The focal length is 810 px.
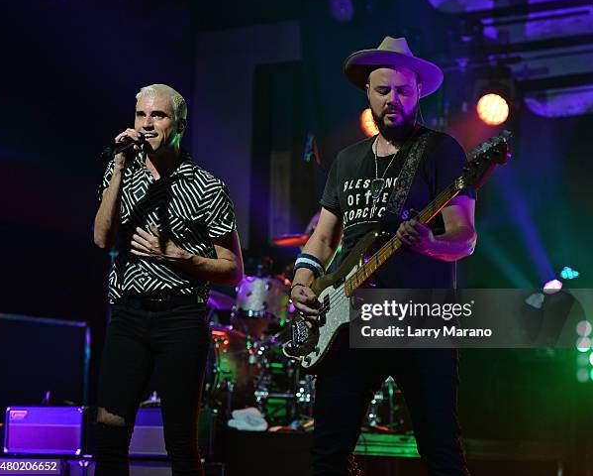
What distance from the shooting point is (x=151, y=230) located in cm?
353

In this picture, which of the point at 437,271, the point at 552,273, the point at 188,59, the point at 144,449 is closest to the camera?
the point at 437,271

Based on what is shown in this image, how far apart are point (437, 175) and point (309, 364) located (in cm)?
92

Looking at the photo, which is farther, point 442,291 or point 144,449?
point 144,449

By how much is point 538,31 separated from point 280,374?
14.3 ft

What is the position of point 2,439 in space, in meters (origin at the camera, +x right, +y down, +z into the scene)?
(-1.90, 1.30, 5.23)

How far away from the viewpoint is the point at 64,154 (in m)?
7.53

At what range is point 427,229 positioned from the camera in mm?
2917

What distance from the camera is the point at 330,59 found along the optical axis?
29.1 ft

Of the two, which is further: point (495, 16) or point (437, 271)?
point (495, 16)

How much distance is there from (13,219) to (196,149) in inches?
122

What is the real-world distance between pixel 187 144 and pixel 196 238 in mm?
5940

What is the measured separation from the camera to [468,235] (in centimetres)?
303

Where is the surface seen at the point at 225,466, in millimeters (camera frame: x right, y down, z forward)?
(-453, 1451, 5153)

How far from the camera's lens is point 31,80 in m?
7.09

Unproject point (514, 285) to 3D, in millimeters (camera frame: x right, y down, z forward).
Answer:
(2099, 453, 7813)

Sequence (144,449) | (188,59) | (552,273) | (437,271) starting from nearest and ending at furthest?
(437,271) < (144,449) < (552,273) < (188,59)

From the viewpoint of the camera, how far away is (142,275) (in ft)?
11.4

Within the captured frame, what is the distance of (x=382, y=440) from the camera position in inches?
229

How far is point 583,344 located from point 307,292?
3613mm

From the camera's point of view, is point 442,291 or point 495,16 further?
point 495,16

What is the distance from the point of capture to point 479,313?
13.4ft

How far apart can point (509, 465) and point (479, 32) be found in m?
4.25
